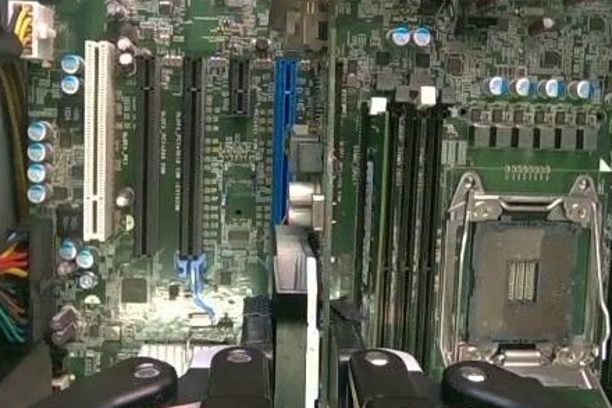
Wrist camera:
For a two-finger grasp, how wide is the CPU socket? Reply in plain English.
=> Just about 7.9 centimetres.
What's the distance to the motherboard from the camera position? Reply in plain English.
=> The motherboard sits about 25.1 centimetres away.
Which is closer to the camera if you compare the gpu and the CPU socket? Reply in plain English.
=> It looks like the gpu is nearer.
